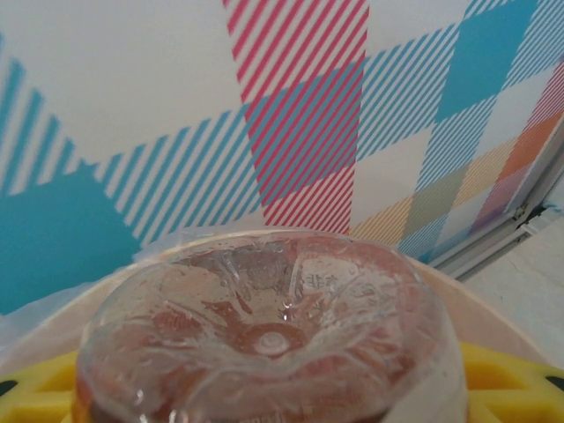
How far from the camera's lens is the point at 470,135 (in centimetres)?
35.2

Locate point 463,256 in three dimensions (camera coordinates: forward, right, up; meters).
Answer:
(0.517, 0.281, -0.067)

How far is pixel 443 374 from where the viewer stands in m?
0.064

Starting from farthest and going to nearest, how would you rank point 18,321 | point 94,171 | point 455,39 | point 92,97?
point 455,39 → point 18,321 → point 94,171 → point 92,97

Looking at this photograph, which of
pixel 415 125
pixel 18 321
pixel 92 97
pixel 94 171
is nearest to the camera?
pixel 92 97

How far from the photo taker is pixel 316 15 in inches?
7.07

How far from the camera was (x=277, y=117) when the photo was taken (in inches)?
8.35

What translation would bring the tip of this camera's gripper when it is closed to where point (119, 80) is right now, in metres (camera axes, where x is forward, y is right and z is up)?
(0.061, -0.072, 0.094)

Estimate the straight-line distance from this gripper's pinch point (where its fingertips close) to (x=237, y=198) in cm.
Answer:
15.7

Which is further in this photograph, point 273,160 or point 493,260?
point 493,260

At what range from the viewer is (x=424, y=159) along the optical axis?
1.098ft

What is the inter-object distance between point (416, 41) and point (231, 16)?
0.134m

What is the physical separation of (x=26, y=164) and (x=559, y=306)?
56.9 centimetres

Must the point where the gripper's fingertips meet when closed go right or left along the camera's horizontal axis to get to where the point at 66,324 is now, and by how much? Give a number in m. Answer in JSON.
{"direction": "left", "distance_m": 0.097}

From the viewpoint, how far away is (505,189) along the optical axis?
0.521m

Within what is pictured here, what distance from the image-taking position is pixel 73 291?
8.47 inches

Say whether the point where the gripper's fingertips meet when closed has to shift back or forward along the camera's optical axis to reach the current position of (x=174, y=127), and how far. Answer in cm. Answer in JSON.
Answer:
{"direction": "forward", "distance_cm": 9.0}

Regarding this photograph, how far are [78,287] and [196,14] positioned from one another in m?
0.175

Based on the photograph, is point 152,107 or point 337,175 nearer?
point 152,107

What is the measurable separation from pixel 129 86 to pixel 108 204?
6.8 cm

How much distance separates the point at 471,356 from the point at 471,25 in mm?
260

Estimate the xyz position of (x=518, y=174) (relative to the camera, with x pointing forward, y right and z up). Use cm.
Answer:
(50.7, 35.8, 5.7)

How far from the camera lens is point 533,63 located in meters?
0.324

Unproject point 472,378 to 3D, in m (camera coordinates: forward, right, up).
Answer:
(0.071, 0.040, -0.034)

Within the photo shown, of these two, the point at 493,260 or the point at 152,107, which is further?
the point at 493,260

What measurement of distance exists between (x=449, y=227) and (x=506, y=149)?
13.0 cm

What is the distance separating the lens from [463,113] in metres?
0.319
